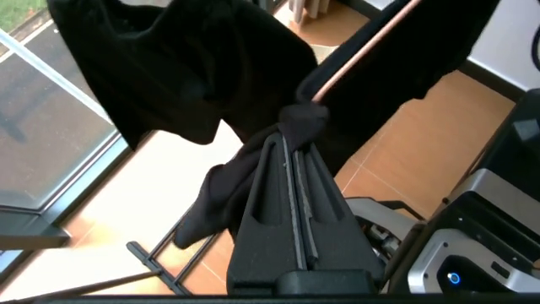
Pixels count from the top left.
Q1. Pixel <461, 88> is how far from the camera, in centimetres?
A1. It's 153.4 cm away.

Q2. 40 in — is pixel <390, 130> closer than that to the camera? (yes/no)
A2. No.

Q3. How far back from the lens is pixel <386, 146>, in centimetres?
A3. Somewhere near 144.7 cm.

